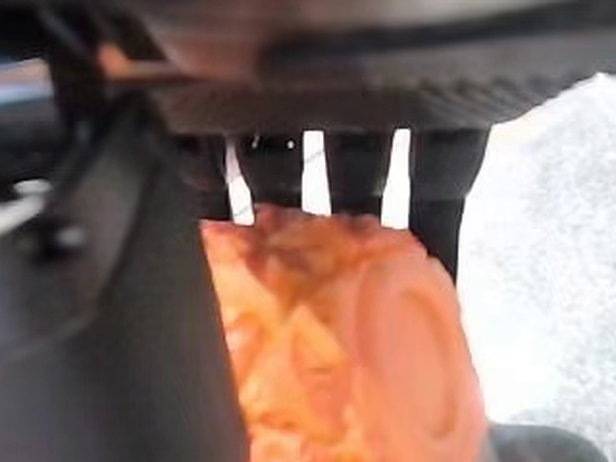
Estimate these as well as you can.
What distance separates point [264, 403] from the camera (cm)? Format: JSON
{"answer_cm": 9.4}
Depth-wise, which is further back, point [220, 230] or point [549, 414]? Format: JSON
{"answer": "point [549, 414]"}
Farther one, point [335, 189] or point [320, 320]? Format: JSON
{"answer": "point [335, 189]"}
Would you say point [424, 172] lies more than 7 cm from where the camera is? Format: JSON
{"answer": true}
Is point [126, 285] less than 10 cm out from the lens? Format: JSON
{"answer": true}
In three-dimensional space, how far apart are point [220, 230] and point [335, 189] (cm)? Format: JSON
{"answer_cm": 2.8}
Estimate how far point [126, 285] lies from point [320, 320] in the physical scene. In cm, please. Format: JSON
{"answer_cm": 5.2}
